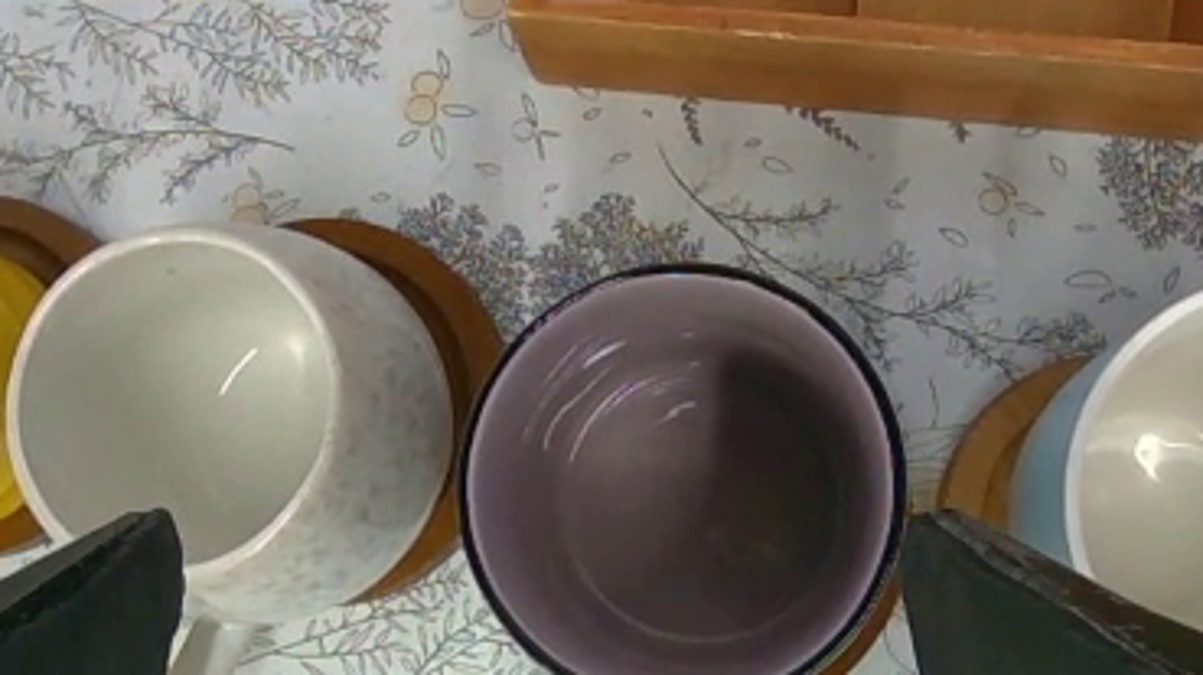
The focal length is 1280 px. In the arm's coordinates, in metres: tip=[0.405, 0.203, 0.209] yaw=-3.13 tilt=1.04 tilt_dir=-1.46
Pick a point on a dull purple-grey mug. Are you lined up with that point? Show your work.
Dull purple-grey mug: at (683, 464)
Spot straight below the gripper: (680, 569)
Error right in the image ≈ 0.000 m
Error up in the image ≈ 0.027 m
Image right, in the arm's axes = (cos(yaw), sin(yaw)) = (cos(-3.13), sin(-3.13)) = (-1.000, -0.012)
Image up, in the arm's axes = (-sin(yaw), cos(yaw)) = (0.012, -1.000)
Move = error right * image right + error up * image up = 0.000 * (-1.000, -0.012) + 0.027 * (0.012, -1.000) = (0.000, -0.027) m
Target = tip + move = (0.405, 0.203) + (0.000, -0.027) = (0.405, 0.176) m
Length of the move = sqrt(0.000^2 + (-0.027)^2) = 0.027 m
Lined up (within 0.02 m)? 0.027 >= 0.02, so no
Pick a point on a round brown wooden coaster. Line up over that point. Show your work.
Round brown wooden coaster: at (1, 223)
Spot straight below the gripper: (680, 569)
Error right in the image ≈ -0.200 m
Error up in the image ≈ 0.103 m
Image right, in the arm's axes = (cos(yaw), sin(yaw)) = (cos(-3.13), sin(-3.13)) = (-1.000, -0.012)
Image up, in the arm's axes = (-sin(yaw), cos(yaw)) = (0.012, -1.000)
Move = error right * image right + error up * image up = -0.200 * (-1.000, -0.012) + 0.103 * (0.012, -1.000) = (0.201, -0.101) m
Target = tip + move = (0.405, 0.203) + (0.201, -0.101) = (0.606, 0.102) m
Length of the move = sqrt(0.201^2 + (-0.101)^2) = 0.225 m
Already lined up (within 0.02 m)? 0.225 >= 0.02, so no
